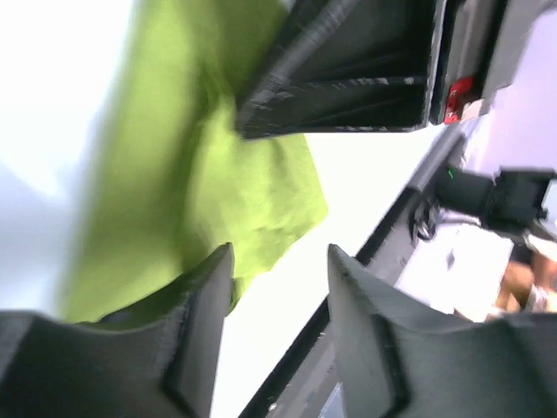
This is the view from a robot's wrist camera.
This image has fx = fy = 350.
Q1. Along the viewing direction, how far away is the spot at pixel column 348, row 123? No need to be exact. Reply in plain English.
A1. The camera sees the spot at pixel column 348, row 123 at a depth of 150mm.

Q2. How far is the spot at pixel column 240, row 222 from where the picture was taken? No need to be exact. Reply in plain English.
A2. The depth at the spot at pixel column 240, row 222 is 172mm.

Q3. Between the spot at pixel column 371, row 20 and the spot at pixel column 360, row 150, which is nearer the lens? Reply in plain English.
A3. Between the spot at pixel column 360, row 150 and the spot at pixel column 371, row 20, the one that comes first in depth is the spot at pixel column 371, row 20.

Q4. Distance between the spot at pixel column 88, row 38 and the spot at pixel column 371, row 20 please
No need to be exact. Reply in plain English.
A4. Straight-line distance, the spot at pixel column 88, row 38 to the spot at pixel column 371, row 20: 94mm.

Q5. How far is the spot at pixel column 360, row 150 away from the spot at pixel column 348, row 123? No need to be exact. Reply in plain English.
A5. The straight-line distance between the spot at pixel column 360, row 150 and the spot at pixel column 348, row 123 is 142mm.

